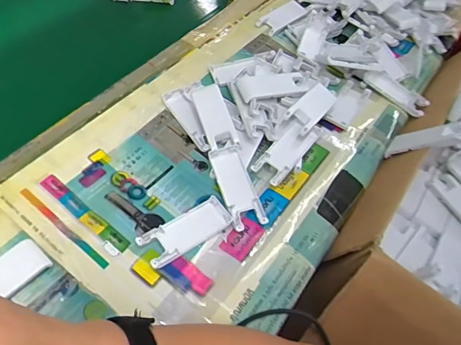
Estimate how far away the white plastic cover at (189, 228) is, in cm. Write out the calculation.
Edges: (150, 262), (230, 214)
True size ≈ 10.2 cm
Apparent size = sqrt((230 - 150)^2 + (262 - 214)^2) = 93 px
Focal length ≈ 410 px
Depth = focal length * true size / apparent size = 410 * 10.2 / 93 = 45.0 cm
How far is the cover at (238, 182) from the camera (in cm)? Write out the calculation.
Edges: (231, 145), (262, 224)
True size ≈ 10.1 cm
Apparent size = sqrt((262 - 231)^2 + (224 - 145)^2) = 85 px
Depth = focal length * true size / apparent size = 410 * 10.1 / 85 = 48.7 cm
